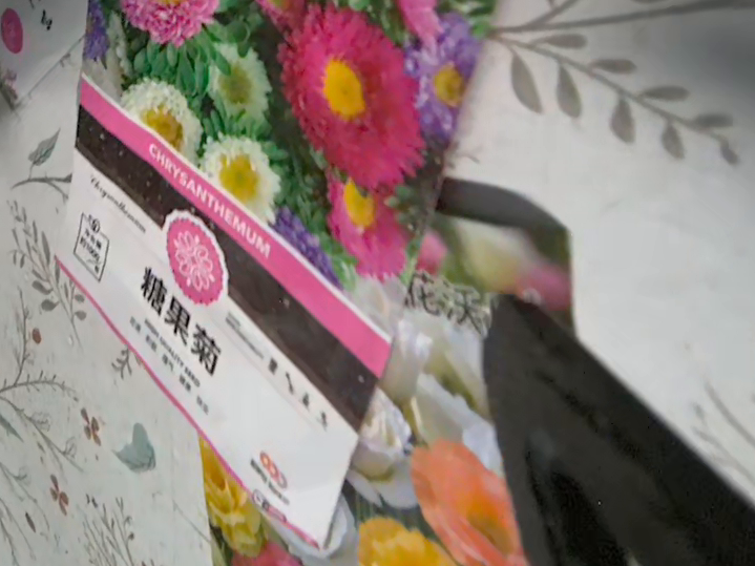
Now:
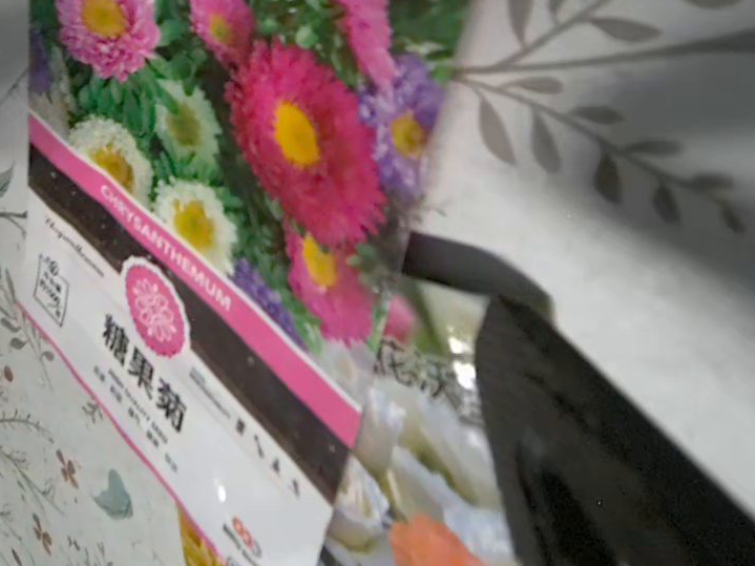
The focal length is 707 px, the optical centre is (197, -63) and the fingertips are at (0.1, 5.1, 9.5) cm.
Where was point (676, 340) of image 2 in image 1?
[677, 261]
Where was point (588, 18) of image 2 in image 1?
out of view
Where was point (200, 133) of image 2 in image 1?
[250, 92]
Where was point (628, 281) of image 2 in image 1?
[637, 212]
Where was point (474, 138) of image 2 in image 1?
[505, 89]
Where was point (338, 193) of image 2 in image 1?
[380, 140]
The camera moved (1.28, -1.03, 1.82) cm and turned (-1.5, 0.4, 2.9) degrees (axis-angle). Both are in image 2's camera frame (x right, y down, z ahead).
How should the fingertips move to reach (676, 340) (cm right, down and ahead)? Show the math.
In image 1: (677, 261)
Lens distortion: small
Without the rotation = (677, 261) rotated by (1.5, -0.4, -2.9) degrees = (680, 213)
Shift in y = 213 - 340 = -127 px
Pixels from centre = 213 - (-63) = 276 px
Depth = (focal length · move down - pixels from centre · move ahead) / shift = (707 · (-1.03) - 276 · 1.82) / (-127) = (-728.21 - 502.32) / (-127) = -1230.53 / (-127) = 9.7 cm
Right of the camera ≈ 6.6 cm
Down from the camera ≈ 5.2 cm
Offset = (right, down, depth) - fingertips = (6.6, 5.2, 9.7) - (0.1, 5.1, 9.5) = (6.5, 0.1, 0.2) cm
Would closing now pinch that exact spot? no
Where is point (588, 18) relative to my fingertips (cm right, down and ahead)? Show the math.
In image 1: out of view, so can't triangulate
Depth by eye ≈ 9.8 cm
Right of the camera = (x - centre x) · depth / focal length = (588 - 197) · 9.8 / 707 = 5.4 cm
Down from the camera = (y - centre y) · depth / focal length = (18 - (-63)) · 9.8 / 707 = 1.1 cm
Offset = (right, down, depth) - fingertips = (5.4, 1.1, 9.8) - (0.1, 5.1, 9.5) = (5.3, -4.0, 0.3) cm
Would closing now pinch that exact spot? no
